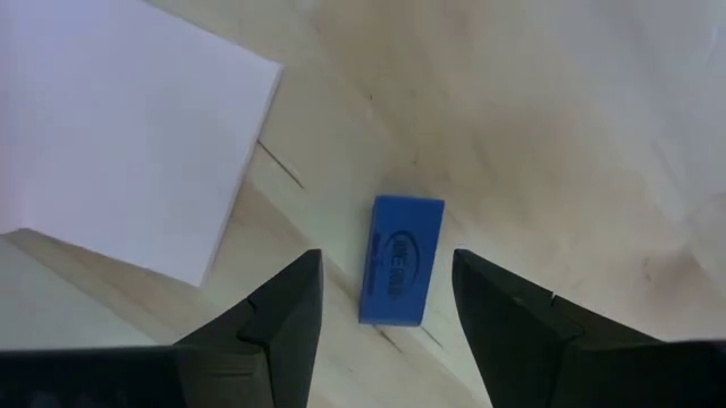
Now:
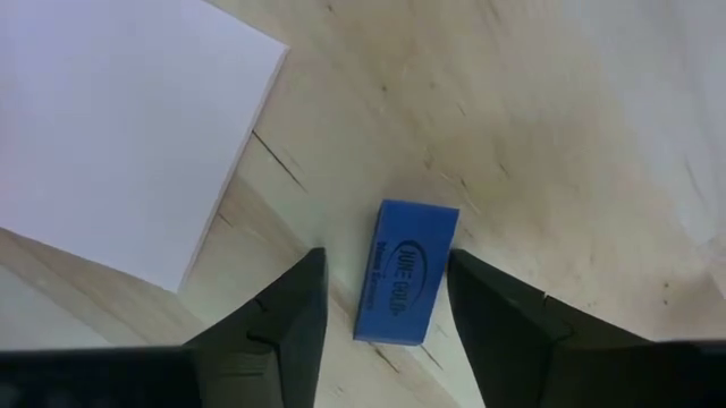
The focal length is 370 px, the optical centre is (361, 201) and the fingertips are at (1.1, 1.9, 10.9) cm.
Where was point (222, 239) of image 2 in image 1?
[237, 238]
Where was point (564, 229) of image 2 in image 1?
[544, 215]
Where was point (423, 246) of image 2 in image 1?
[415, 235]
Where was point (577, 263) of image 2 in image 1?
[560, 246]
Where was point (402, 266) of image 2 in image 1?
[397, 254]
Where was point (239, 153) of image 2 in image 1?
[247, 161]
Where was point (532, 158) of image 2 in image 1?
[508, 152]
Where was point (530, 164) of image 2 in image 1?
[506, 158]
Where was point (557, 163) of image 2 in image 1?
[531, 157]
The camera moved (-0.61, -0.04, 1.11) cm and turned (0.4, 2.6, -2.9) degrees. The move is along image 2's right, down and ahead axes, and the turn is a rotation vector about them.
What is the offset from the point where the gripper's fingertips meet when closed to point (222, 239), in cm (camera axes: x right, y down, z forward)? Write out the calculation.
Match in image 1: (237, 238)
Lens distortion: small
Without the rotation = (237, 238) rotated by (-0.4, -2.6, 2.9) degrees = (216, 234)
Shift in x = 216 - 222 = -6 px, too small to triangulate
Estimated depth ≈ 9.8 cm
Right of the camera = (x - centre x) × depth / focal length = (222 - 361) × 9.8 / 370 = -3.7 cm
Down from the camera = (y - centre y) × depth / focal length = (239 - 201) × 9.8 / 370 = 1.0 cm
From the fingertips = (right, down, depth) - fingertips = (-3.7, 1.0, 9.8) - (1.1, 1.9, 10.9) = (-4.8, -0.9, -1.1) cm
Between the fingers? maybe
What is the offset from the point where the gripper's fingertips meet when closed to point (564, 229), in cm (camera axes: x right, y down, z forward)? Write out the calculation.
Match in image 1: (544, 215)
Lens distortion: small
Without the rotation = (544, 215) rotated by (-0.4, -2.6, 2.9) degrees = (523, 226)
Shift in x = 523 - 564 = -41 px
Pixels from centre = 523 - 361 = 162 px
Depth = (focal length × move right - pixels from centre × move ahead) / shift = (370 × (-0.61) - 162 × 1.11) / (-41) = (-225.7 - 179.82) / (-41) = -405.52 / (-41) = 9.9 cm
Right of the camera = (x - centre x) × depth / focal length = (564 - 361) × 9.9 / 370 = 5.4 cm
Down from the camera = (y - centre y) × depth / focal length = (229 - 201) × 9.9 / 370 = 0.7 cm
From the fingertips = (right, down, depth) - fingertips = (5.4, 0.7, 9.9) - (1.1, 1.9, 10.9) = (4.3, -1.2, -1.0) cm
Between the fingers? maybe
